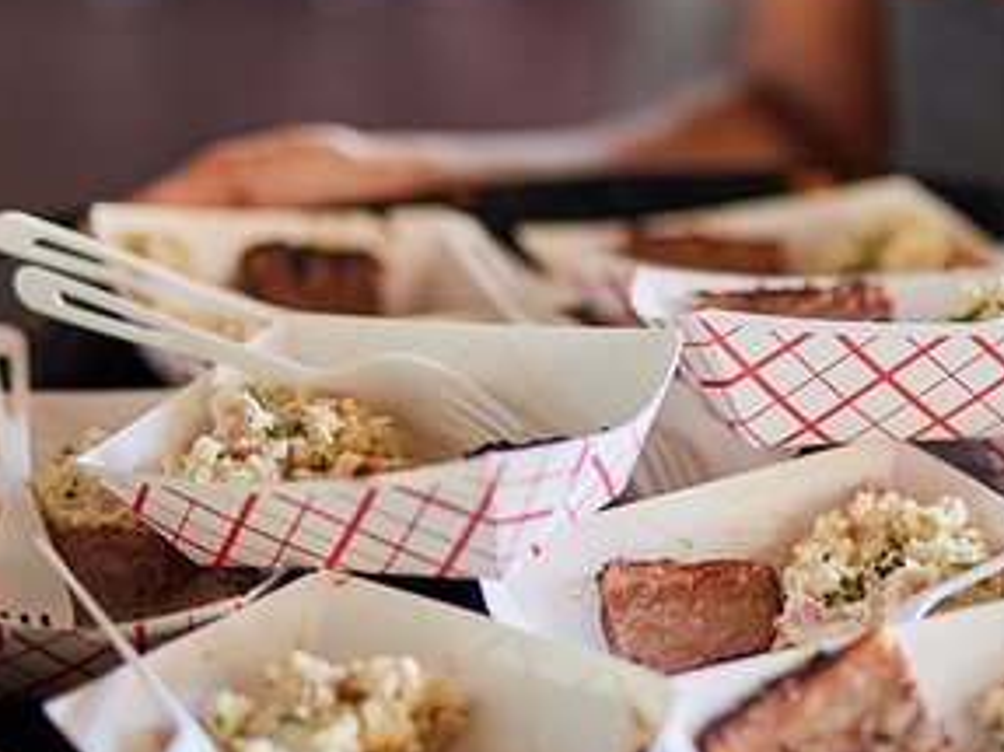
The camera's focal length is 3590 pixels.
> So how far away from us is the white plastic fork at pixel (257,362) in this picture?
852 mm from the camera.
